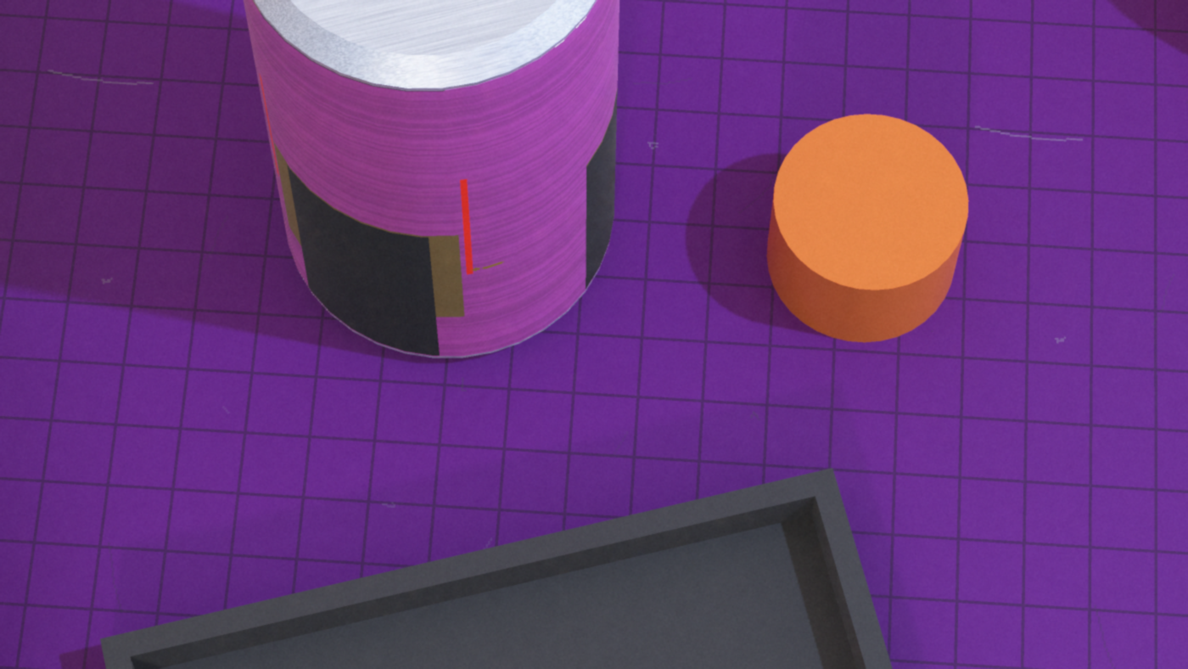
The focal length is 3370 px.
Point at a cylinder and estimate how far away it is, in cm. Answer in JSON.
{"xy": [865, 227], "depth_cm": 65.0}
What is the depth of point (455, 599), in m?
0.643
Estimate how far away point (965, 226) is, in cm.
65.0
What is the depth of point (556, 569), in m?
0.642
